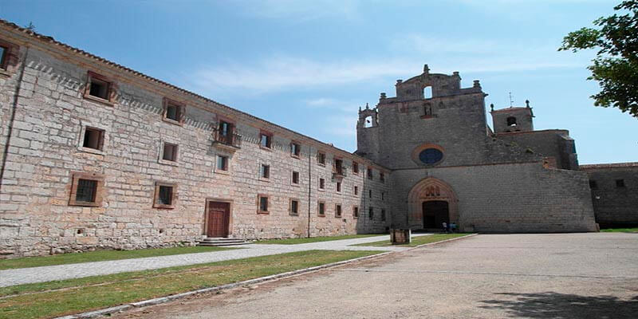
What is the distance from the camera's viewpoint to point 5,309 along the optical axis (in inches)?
184

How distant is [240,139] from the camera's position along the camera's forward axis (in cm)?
2086

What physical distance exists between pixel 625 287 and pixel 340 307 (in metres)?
4.96

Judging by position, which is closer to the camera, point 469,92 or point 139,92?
point 139,92

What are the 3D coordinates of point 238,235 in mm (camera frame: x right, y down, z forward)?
(-4449, 4186, 19828)

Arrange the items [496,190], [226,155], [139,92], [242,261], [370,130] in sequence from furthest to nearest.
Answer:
[370,130]
[496,190]
[226,155]
[139,92]
[242,261]

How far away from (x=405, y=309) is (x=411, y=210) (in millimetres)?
32142

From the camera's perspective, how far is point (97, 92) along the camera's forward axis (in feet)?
48.5

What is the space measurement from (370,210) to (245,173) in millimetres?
16202

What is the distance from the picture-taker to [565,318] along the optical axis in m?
4.23

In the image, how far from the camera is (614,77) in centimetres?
574

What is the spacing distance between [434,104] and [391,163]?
722cm

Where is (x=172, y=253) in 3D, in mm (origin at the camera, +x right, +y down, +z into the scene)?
(-5406, 3462, 13328)

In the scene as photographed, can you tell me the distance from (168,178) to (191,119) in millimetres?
3427

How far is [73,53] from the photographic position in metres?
13.6

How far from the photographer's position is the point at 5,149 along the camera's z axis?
450 inches

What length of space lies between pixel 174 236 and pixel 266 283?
10921mm

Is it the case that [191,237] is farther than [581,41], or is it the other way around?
[191,237]

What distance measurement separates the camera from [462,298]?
5.45 m

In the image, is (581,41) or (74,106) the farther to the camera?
(74,106)

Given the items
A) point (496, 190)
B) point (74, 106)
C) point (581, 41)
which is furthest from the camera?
point (496, 190)

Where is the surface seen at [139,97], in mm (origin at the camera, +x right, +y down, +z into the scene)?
(-7952, -2733, 15953)

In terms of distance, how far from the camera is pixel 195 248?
620 inches
